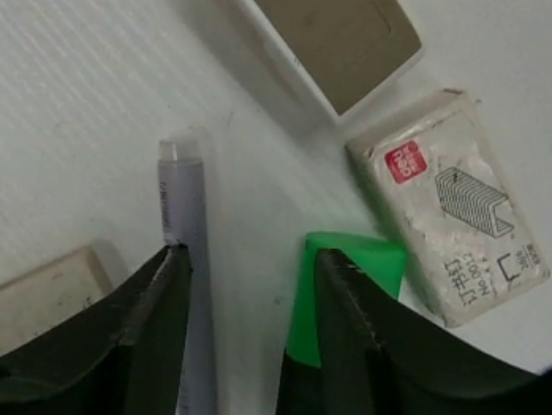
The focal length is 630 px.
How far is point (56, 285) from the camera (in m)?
0.153
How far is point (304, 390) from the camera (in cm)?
15.9
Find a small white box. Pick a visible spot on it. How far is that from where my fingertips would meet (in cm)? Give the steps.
Where the fingertips would meet: pixel (249, 260), depth ≈ 14.9 cm
Small white box: pixel (424, 160), depth ≈ 15.1 cm
Forward = object depth − fingertip depth = 15.1 − 14.9 = 0.2 cm
Right of the fingertips ≈ 4.3 cm
Down from the fingertips ≈ -2.4 cm
Distance = √(forward² + right² + down²) = √(0.2² + 4.3² + (-2.4)²) = 4.9 cm
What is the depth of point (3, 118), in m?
0.155
